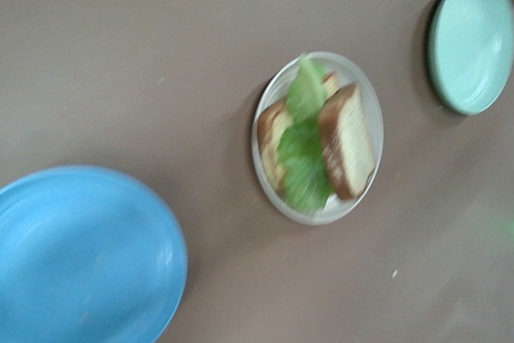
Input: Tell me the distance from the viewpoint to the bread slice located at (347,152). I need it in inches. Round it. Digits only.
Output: 13
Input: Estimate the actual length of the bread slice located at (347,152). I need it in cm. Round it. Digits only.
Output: 11
